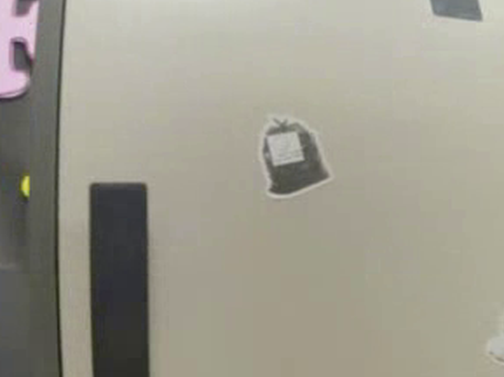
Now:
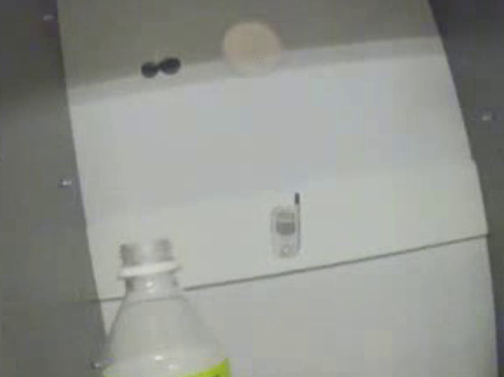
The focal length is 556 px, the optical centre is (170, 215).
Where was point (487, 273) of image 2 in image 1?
hidden
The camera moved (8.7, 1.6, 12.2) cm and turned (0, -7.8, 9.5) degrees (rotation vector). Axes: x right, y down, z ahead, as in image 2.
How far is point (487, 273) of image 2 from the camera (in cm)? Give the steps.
In image 1: hidden, so can't triangulate
Depth by eye: about 47.0 cm
